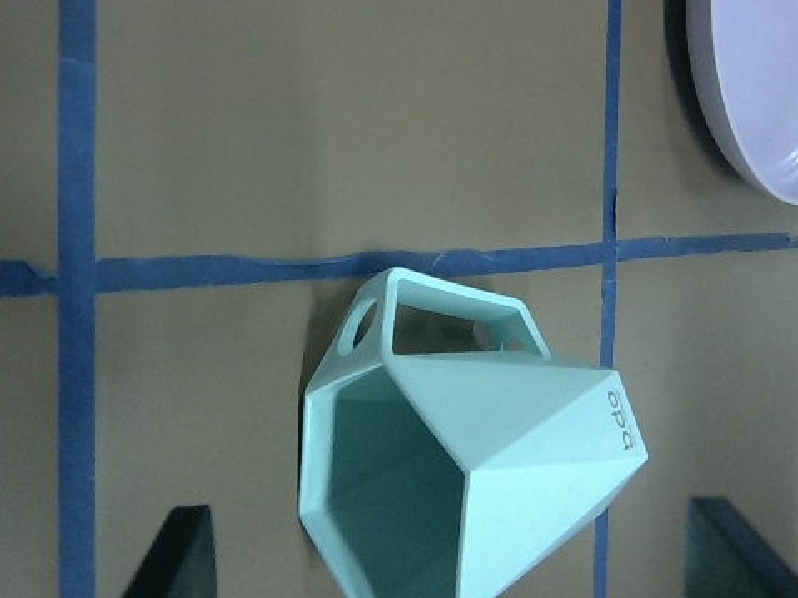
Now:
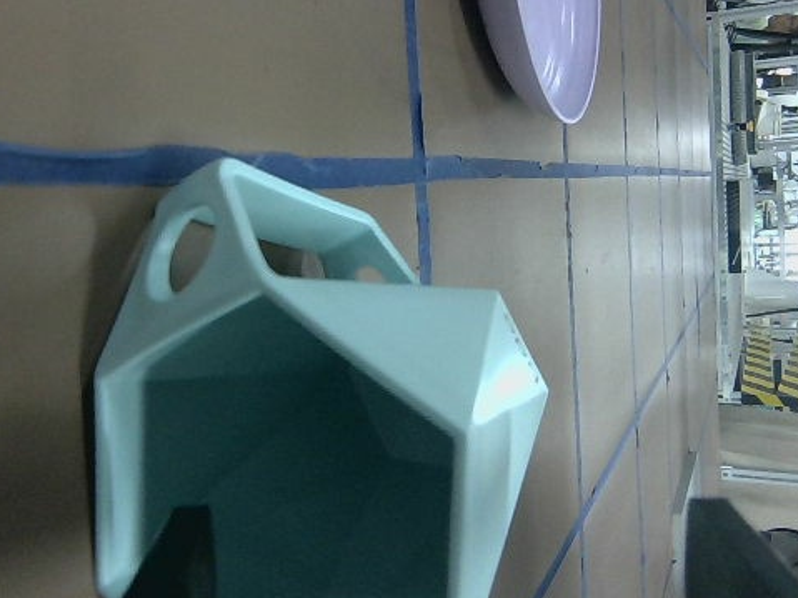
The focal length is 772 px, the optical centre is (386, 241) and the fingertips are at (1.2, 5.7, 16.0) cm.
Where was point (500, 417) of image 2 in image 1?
[545, 471]
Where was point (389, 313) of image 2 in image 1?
[470, 387]
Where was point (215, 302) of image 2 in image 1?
[362, 364]
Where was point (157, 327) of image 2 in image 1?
[334, 371]
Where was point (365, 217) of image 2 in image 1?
[515, 302]
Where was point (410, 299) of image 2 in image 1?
[499, 376]
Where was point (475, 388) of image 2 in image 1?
[505, 446]
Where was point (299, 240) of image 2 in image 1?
[466, 315]
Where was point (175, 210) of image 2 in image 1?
[364, 297]
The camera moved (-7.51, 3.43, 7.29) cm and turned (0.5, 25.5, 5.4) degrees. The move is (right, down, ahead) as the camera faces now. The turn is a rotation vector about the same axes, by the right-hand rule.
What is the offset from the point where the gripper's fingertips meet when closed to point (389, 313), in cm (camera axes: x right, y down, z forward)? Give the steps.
Match in image 1: (470, 387)
Lens distortion: small
Corrected for the turn = (470, 387) rotated by (-0.5, -25.5, -5.4) degrees = (131, 409)
Parallax in x = 131 - 389 = -258 px
Pixels from centre = 131 - 386 = -255 px
Depth = (focal length * move right - pixels from centre * move ahead) / parallax = (772 * (-7.51) - (-255) * 7.29) / (-258) = (-5797.72 - (-1858.95)) / (-258) = -3938.77 / (-258) = 15.3 cm
Right of the camera = (x - centre x) * depth / focal length = (389 - 386) * 15.3 / 772 = 0.1 cm
Down from the camera = (y - centre y) * depth / focal length = (313 - 241) * 15.3 / 772 = 1.4 cm
Offset = (right, down, depth) - fingertips = (0.1, 1.4, 15.3) - (1.2, 5.7, 16.0) = (-1.1, -4.3, -0.7) cm
Is that point where the fingertips would close? no
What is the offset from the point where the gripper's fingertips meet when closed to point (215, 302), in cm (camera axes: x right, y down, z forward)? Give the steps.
Match in image 1: (362, 364)
Lens distortion: small
Corrected for the turn = (362, 364) rotated by (-0.5, -25.5, -5.4) degrees = (3, 406)
Parallax in x = 3 - 215 = -212 px
Pixels from centre = 3 - 386 = -383 px
Depth = (focal length * move right - pixels from centre * move ahead) / parallax = (772 * (-7.51) - (-383) * 7.29) / (-212) = (-5797.72 - (-2792.07)) / (-212) = -3005.65 / (-212) = 14.2 cm
Right of the camera = (x - centre x) * depth / focal length = (215 - 386) * 14.2 / 772 = -3.1 cm
Down from the camera = (y - centre y) * depth / focal length = (302 - 241) * 14.2 / 772 = 1.1 cm
Offset = (right, down, depth) - fingertips = (-3.1, 1.1, 14.2) - (1.2, 5.7, 16.0) = (-4.3, -4.6, -1.8) cm
Is that point where the fingertips would close? no
